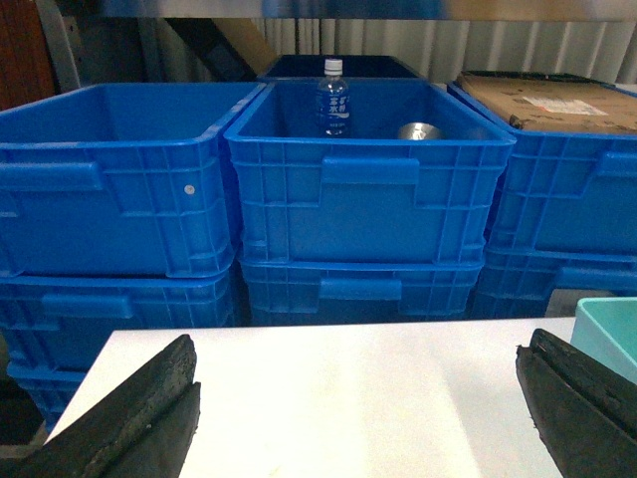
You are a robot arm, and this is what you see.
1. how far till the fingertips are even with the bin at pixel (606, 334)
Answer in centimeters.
That'd be 16.6 cm.
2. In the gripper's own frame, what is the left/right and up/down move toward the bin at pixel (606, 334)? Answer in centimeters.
Move the gripper 21.7 cm right and 15.3 cm down.
